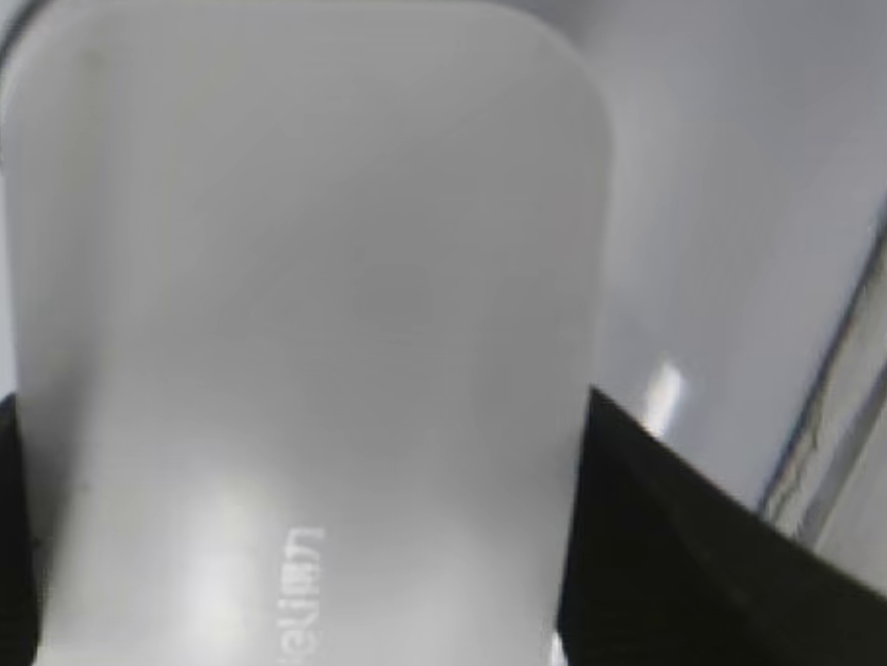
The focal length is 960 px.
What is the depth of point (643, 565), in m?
0.087
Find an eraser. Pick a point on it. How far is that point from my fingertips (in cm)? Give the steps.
Where the fingertips would meet: at (298, 451), depth ≈ 12.1 cm
Eraser: at (304, 367), depth ≈ 9.8 cm
Ahead = object depth − fingertip depth = 9.8 − 12.1 = -2.3 cm
Right of the fingertips ≈ 0.1 cm
Down from the fingertips ≈ -1.3 cm
Total distance = √(ahead² + right² + down²) = √((-2.3)² + 0.1² + (-1.3)²) = 2.6 cm
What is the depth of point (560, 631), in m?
0.111
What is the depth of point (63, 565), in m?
0.105
